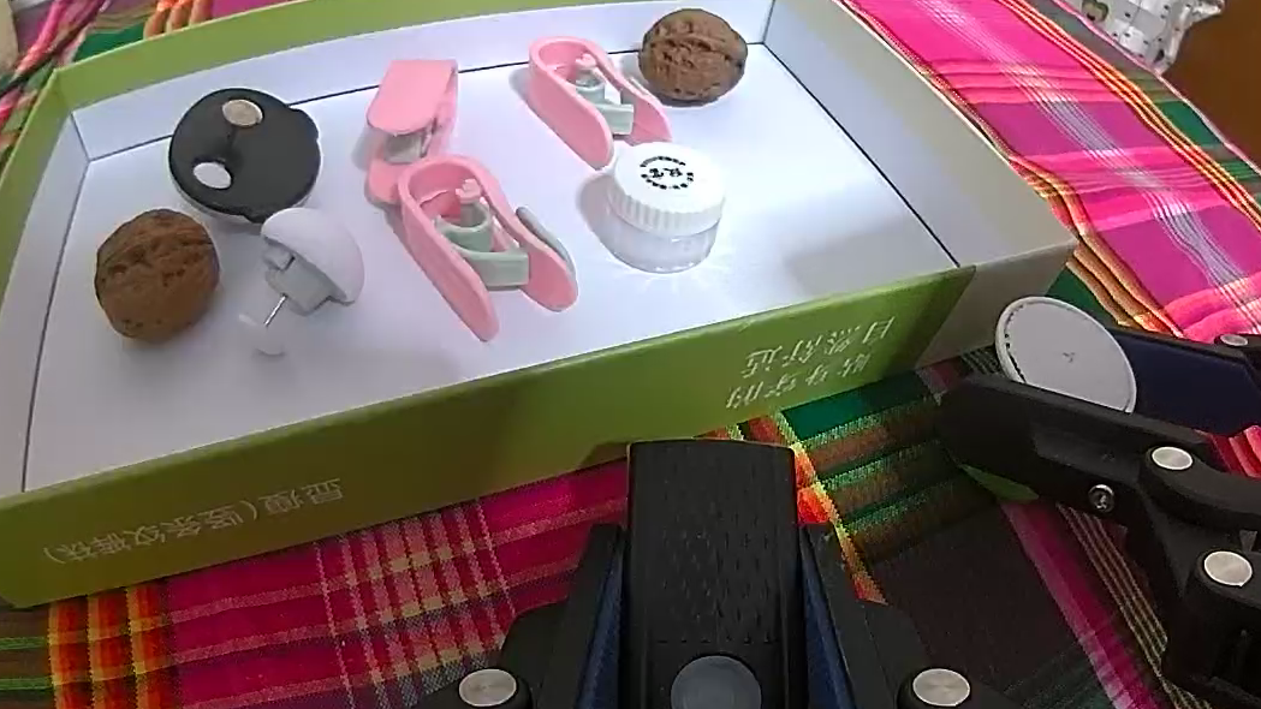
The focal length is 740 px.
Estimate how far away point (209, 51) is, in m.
0.165
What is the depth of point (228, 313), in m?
0.143
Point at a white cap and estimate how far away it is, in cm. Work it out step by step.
Location: (666, 189)
Edges: (610, 172), (723, 207)
Span in pixels = √((723 − 610)² + (207 − 172)²) = 118 px
Physical span ≈ 2.7 cm
Depth = focal length × physical span ÷ span in pixels = 740 × 2.7 ÷ 118 = 16.9 cm
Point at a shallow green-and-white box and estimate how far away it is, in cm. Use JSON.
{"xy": [820, 254], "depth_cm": 18.7}
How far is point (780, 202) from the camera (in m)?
0.197
